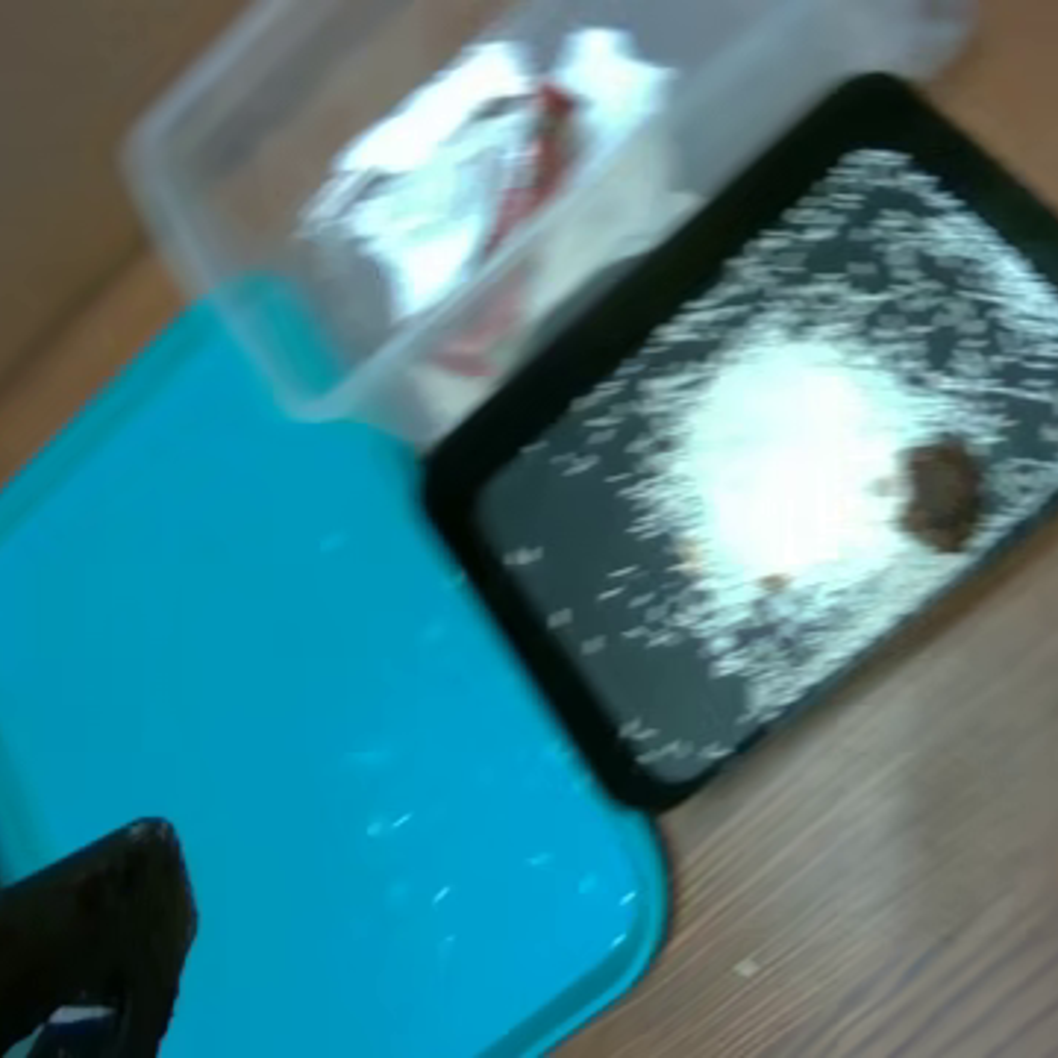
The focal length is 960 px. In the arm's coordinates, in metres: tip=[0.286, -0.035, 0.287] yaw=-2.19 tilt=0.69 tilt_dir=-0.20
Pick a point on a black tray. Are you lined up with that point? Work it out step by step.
Black tray: pixel (874, 236)
Going straight down, the gripper lands at: (886, 752)
Error right in the image ~ 0.005 m
Error up in the image ~ 0.216 m
Image right, in the arm's axes = (cos(yaw), sin(yaw)) = (cos(-2.19), sin(-2.19)) = (-0.580, -0.814)
Image up, in the arm's axes = (-sin(yaw), cos(yaw)) = (0.814, -0.580)
Move = error right * image right + error up * image up = 0.005 * (-0.580, -0.814) + 0.216 * (0.814, -0.580) = (0.173, -0.129) m
New position = tip + move = (0.286, -0.035) + (0.173, -0.129) = (0.459, -0.164) m
Length of the move = sqrt(0.173**2 + (-0.129)**2) = 0.216 m
Lined up (within 0.02 m)? 0.216 >= 0.02, so no
